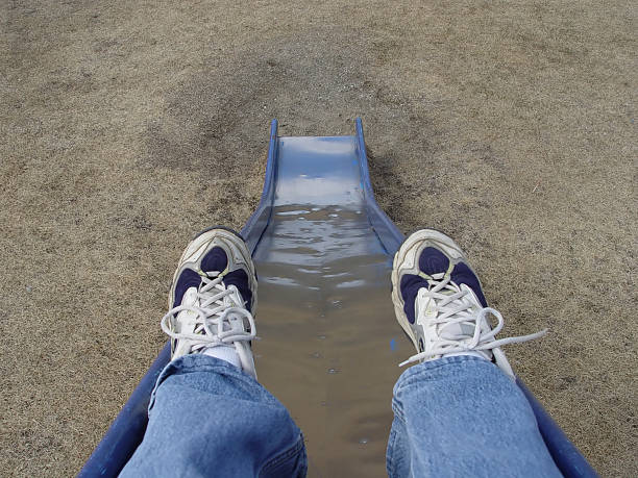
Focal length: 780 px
Input: From the camera, how far is the white shoelace at pixel 460,323 (feet)?
Output: Roughly 3.2 feet
Input: Is pixel 99,308 nearer the camera than the white sock at pixel 466,353 is? True or false?
Output: False
Input: Camera distance of pixel 40,327 (feet)?
Output: Roughly 4.2 feet
Input: Depth check: is pixel 29,282 in front of the white sneaker at pixel 444,302 from the camera's point of view? True or false?
Output: False
Input: please estimate depth for pixel 175,218
[feet]
Output: Roughly 4.9 feet
Input: Find the distance between the white shoelace at pixel 460,323 and the white sock at pixel 466,353. [feet]
Output: Roughly 0.2 feet
Input: Measure the straight-line distance from the white sneaker at pixel 444,302 to pixel 175,218. [feet]
Output: Roughly 2.2 feet
